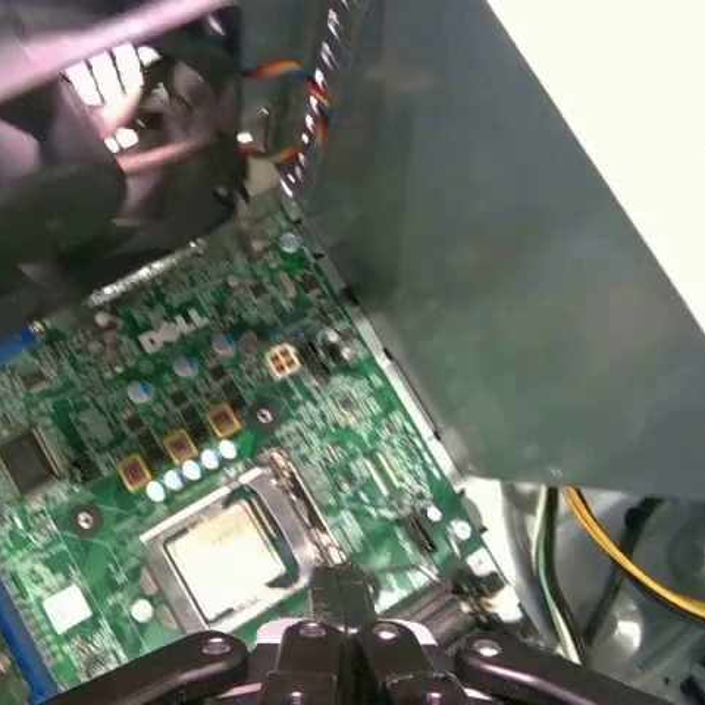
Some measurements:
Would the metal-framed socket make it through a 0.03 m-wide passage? nope
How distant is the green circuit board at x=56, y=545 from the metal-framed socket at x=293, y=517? 0.086 m
